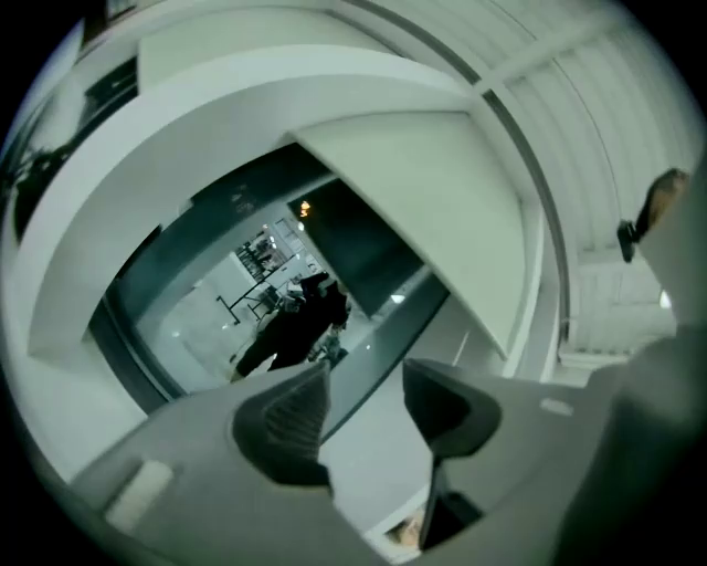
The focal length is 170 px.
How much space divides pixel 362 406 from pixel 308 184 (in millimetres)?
884

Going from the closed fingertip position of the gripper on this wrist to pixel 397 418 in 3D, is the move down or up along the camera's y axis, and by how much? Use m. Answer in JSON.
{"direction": "down", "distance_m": 0.345}

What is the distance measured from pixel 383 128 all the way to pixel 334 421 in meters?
1.006

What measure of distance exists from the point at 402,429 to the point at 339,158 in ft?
2.309

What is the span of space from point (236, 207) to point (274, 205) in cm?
14.1

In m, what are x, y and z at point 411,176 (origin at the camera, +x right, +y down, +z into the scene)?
(0.137, -0.278, 0.387)

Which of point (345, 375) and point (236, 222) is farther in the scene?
point (345, 375)

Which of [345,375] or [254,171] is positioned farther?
[345,375]

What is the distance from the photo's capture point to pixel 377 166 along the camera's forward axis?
35.6 centimetres

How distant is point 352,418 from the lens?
0.484 meters

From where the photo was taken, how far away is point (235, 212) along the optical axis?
486 mm

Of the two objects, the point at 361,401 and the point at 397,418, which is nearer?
the point at 397,418

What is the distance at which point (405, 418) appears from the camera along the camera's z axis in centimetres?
38.0

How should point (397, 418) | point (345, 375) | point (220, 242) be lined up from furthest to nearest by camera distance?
point (345, 375) → point (220, 242) → point (397, 418)

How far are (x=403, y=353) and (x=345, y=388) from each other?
0.297 meters

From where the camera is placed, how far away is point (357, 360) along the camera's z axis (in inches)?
30.25

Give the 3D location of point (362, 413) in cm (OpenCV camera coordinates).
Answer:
(1.1, 45.3, 47.8)

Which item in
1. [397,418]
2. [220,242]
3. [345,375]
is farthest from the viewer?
[345,375]

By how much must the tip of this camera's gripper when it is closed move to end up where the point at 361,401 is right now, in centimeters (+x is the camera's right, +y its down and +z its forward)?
(0.0, 38.7, 41.9)

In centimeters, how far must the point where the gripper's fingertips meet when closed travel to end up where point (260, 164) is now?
73.8

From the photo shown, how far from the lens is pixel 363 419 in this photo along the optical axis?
0.456 meters

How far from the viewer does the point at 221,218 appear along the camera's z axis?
46.3cm

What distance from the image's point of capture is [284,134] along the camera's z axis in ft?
0.929

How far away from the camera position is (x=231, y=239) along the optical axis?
0.538m

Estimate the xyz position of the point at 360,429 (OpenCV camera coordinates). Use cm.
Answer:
(0.3, 47.5, 42.8)

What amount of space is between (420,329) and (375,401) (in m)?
0.341
